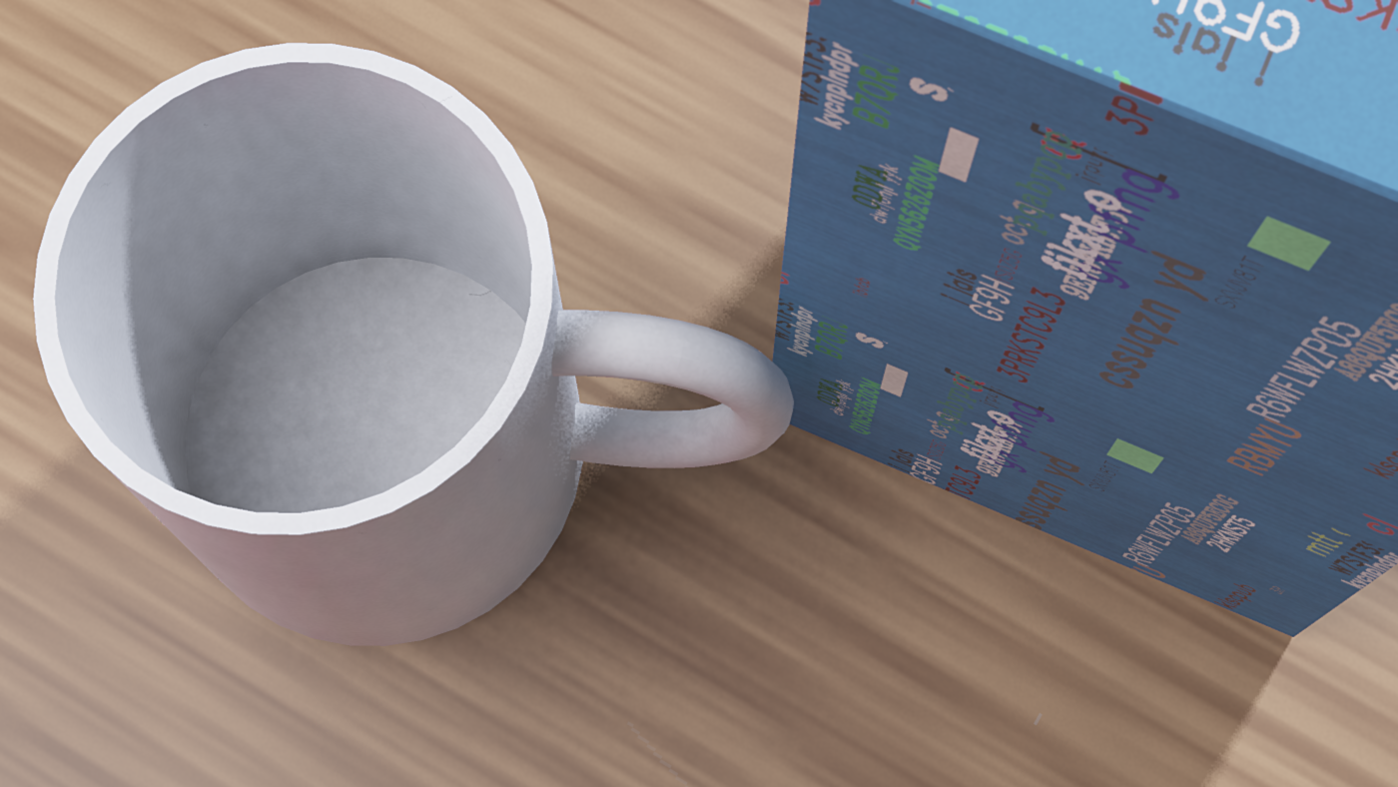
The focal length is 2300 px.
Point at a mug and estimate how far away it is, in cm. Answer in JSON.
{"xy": [351, 344], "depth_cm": 42.2}
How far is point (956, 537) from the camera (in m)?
0.416
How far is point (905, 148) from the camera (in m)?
0.283
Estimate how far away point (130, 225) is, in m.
0.359
